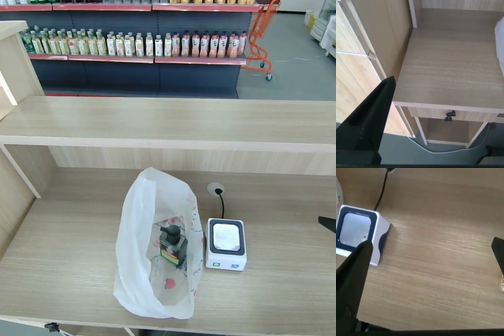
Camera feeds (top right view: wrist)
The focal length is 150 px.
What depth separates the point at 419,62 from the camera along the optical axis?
0.49 m

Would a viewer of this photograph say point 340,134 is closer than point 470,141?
Yes

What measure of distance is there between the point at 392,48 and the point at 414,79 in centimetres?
11.7

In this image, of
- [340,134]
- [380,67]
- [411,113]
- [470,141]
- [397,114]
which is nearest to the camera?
[340,134]

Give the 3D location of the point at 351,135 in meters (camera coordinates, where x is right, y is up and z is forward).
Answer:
(-0.034, -0.026, 0.080)

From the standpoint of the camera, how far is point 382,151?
1038 millimetres

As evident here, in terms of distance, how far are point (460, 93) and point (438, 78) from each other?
81mm

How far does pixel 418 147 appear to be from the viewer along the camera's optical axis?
40.04 inches

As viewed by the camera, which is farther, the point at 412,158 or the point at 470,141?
the point at 412,158

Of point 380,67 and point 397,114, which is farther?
point 397,114

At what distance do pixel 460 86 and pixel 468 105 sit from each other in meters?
0.06

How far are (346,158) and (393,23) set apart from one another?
45.1 cm

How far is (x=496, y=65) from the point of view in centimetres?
45.9

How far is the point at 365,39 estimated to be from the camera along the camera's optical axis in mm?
355

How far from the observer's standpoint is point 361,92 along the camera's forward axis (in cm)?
55.5

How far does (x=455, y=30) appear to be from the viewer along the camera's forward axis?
570 mm

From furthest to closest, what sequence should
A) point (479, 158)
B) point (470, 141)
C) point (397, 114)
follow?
point (479, 158)
point (470, 141)
point (397, 114)

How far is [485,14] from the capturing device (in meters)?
0.62

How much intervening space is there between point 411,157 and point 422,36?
2.534 ft

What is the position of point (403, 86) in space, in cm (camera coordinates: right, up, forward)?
(-4.4, -0.6, 44.5)

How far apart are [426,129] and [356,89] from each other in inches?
18.71

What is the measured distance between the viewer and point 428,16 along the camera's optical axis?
2.058 ft

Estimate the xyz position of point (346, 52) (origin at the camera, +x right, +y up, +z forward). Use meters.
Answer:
(-0.169, 0.074, 0.383)
